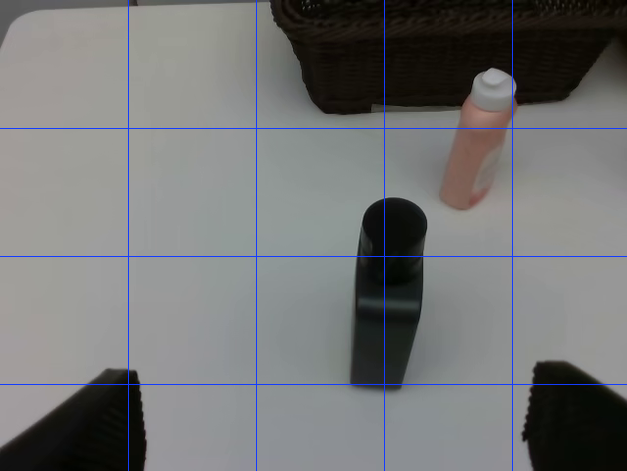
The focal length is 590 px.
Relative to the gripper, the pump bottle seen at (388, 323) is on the right.
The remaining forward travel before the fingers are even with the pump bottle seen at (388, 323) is 155 mm.
